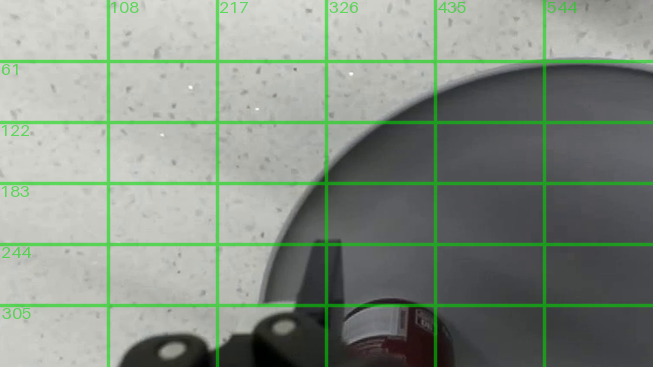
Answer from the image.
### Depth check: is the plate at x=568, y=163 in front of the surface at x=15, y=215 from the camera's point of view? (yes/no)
Yes.

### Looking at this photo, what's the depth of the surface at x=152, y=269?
30.2 cm.

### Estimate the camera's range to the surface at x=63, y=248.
30.3 cm.

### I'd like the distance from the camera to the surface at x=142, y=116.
27.5 cm.

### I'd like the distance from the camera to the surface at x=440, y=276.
28.4 cm.

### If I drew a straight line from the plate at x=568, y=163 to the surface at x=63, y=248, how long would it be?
22.9 cm.

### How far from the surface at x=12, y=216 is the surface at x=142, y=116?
8.0 cm.

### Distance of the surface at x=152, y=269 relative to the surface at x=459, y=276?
14.2 cm.

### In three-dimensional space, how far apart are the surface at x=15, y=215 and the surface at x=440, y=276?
19.3 cm.

